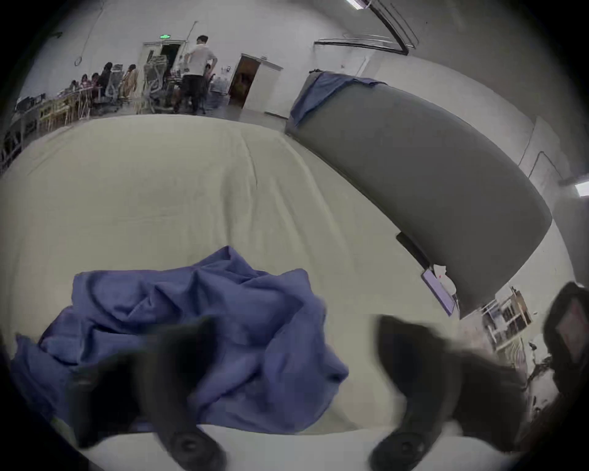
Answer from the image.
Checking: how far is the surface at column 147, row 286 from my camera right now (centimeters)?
10.4 cm
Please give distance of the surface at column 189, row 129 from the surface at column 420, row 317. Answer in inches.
38.7 in
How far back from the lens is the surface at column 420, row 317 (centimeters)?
30.1 cm
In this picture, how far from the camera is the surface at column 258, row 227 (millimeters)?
307 mm
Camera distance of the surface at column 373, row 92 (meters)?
0.552 m
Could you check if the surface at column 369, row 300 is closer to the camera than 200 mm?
nope
